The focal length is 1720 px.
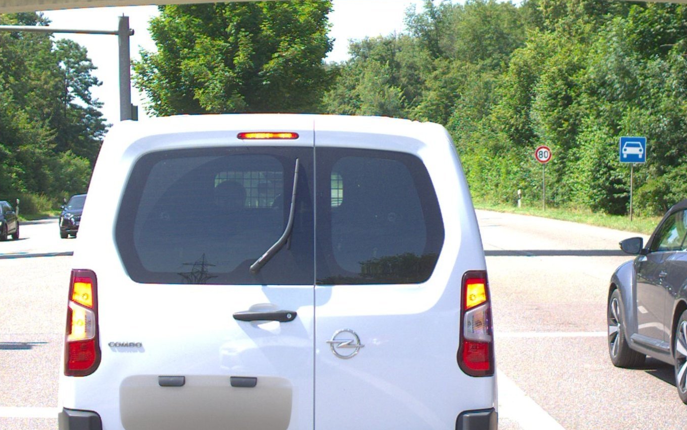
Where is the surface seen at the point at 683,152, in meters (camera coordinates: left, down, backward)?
(-11.06, -2.01, -56.10)

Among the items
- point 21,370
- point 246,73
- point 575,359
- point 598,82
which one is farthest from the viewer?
point 598,82

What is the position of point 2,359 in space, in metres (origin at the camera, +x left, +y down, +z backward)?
(2.98, 1.26, -15.06)

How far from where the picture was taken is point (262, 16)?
47.9 m

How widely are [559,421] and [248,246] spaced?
5057 mm

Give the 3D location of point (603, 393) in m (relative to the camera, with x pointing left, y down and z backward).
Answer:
(-1.95, 1.33, -12.88)

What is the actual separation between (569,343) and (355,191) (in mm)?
10531

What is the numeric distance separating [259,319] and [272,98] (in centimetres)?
4228

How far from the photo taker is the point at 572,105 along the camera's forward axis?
235 feet

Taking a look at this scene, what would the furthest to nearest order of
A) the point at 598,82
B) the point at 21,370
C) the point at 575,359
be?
the point at 598,82 > the point at 575,359 > the point at 21,370

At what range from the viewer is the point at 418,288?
661cm

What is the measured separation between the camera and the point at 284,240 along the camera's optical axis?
8.26m

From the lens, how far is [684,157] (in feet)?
187

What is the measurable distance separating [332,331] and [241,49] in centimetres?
4205

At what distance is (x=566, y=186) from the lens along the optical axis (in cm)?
7660

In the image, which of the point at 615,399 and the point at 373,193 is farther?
the point at 615,399

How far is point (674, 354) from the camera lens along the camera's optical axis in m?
13.0

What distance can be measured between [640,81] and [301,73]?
14855 mm

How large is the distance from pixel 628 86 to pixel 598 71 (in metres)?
11.6

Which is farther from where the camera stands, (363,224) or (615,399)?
(615,399)

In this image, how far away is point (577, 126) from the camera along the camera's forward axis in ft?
233

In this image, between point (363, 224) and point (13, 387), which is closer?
point (363, 224)

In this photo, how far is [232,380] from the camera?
6.59 meters
